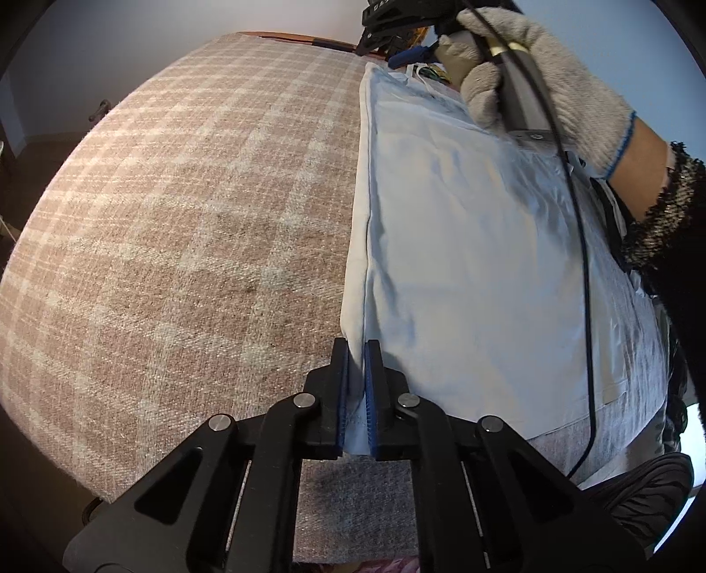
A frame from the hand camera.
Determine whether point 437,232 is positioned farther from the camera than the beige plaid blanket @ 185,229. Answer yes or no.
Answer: Yes
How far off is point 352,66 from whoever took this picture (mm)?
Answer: I'd estimate 300 millimetres.
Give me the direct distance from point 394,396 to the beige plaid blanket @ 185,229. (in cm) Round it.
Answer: It's about 14 centimetres.
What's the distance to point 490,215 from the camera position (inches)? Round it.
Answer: Close to 8 inches.
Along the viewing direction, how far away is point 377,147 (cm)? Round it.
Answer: Its depth is about 21 centimetres.
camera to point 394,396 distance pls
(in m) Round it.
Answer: Point 394,396 sits about 0.08 metres away.
